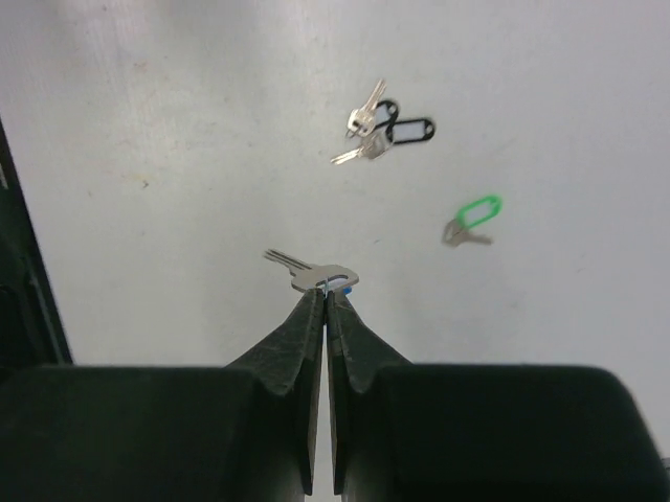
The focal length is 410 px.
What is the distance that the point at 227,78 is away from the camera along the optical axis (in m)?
0.366

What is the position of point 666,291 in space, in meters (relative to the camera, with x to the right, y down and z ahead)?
(0.371, 0.046, 0.453)

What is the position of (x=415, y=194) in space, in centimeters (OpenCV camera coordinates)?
(8.1, -5.4, 40.4)

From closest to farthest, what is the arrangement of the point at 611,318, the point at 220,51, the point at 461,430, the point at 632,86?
the point at 461,430 → the point at 220,51 → the point at 632,86 → the point at 611,318

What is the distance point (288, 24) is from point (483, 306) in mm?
335

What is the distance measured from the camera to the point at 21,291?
384 mm

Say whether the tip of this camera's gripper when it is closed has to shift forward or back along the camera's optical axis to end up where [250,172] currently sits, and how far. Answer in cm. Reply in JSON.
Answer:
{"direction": "forward", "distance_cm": 23.4}

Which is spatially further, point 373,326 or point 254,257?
point 373,326

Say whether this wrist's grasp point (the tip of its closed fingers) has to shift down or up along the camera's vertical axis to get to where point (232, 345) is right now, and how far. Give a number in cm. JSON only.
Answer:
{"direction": "down", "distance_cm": 7.8}

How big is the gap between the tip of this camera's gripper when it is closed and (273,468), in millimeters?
92

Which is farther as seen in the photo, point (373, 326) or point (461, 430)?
point (373, 326)

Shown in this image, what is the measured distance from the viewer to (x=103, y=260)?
1.267ft

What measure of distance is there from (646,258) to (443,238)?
0.232m

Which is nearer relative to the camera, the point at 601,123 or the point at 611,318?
the point at 601,123

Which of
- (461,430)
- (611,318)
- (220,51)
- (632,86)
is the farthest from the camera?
(611,318)

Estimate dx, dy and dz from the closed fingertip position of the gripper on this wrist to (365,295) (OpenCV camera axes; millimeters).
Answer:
(36, 28, 269)

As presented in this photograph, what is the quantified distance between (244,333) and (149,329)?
93 mm

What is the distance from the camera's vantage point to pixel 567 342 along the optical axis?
0.454 metres

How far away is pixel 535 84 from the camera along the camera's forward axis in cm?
39.5

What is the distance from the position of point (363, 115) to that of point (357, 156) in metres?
0.038

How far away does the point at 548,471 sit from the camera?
29 millimetres

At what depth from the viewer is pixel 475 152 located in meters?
0.402

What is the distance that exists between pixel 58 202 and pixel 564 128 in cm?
48.8

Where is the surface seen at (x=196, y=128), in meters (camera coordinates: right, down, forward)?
(-0.123, -0.110, 0.372)

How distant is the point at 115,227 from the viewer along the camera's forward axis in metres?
0.381

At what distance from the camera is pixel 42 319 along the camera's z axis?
39.2cm

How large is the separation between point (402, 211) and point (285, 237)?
0.117m
